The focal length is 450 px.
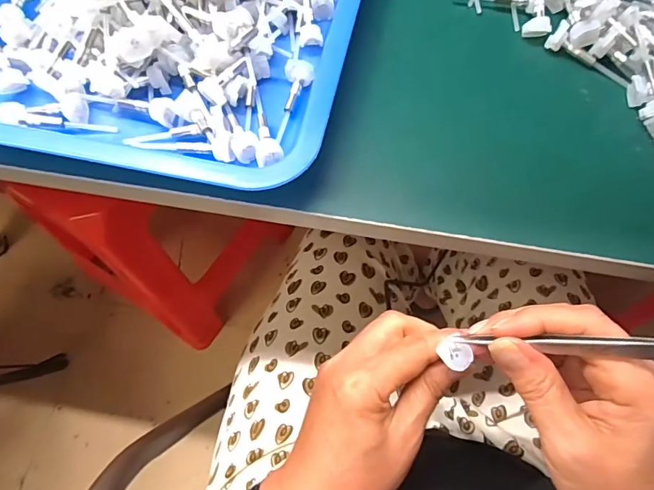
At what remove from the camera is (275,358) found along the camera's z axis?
45.4 cm

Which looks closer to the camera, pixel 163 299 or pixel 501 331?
pixel 501 331

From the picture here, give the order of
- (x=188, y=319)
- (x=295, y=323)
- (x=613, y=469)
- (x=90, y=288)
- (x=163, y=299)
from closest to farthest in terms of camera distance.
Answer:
(x=613, y=469)
(x=295, y=323)
(x=163, y=299)
(x=188, y=319)
(x=90, y=288)

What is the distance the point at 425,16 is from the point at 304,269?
11.46 inches

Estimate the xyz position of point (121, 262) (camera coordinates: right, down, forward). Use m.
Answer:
(-0.291, 0.025, 0.652)

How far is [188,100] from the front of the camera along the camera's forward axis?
28.7cm

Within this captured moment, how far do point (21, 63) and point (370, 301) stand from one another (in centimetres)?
35.9

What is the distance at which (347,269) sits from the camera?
0.51 metres

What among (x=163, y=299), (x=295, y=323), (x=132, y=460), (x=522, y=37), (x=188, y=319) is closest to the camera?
(x=522, y=37)

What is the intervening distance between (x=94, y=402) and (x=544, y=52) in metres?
1.02

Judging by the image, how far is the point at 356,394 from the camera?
0.23 meters

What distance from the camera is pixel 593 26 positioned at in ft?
0.96

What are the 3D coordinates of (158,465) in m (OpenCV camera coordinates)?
(-0.322, 0.424, 0.881)

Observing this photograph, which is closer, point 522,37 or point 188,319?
point 522,37

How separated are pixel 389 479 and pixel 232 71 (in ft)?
0.84

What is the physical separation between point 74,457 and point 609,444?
101.7cm

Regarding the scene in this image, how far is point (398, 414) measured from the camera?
24.6cm

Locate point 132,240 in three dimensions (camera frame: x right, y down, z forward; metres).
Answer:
(-0.274, -0.006, 0.651)

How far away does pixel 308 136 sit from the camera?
0.26 metres

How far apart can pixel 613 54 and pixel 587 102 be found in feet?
0.12

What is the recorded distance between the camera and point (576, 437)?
200mm

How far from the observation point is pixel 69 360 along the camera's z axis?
0.98 metres

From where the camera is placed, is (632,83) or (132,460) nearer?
(632,83)
